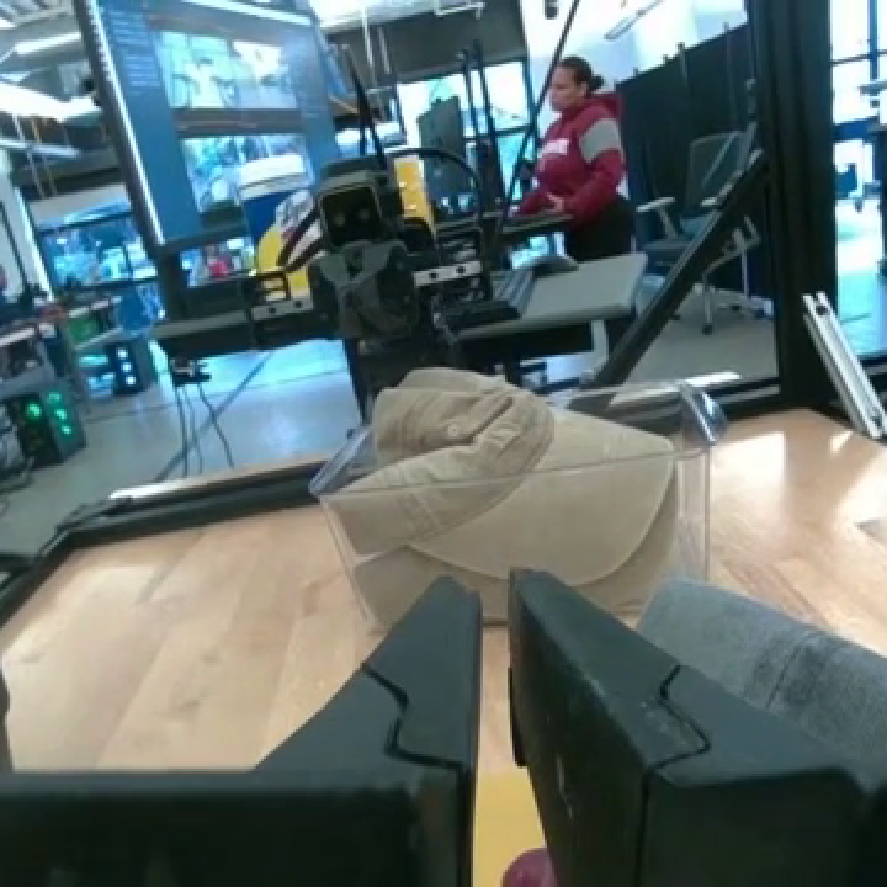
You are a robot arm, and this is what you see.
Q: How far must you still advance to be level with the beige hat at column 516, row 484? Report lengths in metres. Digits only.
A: 0.34
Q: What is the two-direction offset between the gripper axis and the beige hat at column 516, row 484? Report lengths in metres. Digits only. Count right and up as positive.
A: [0.05, -0.12]
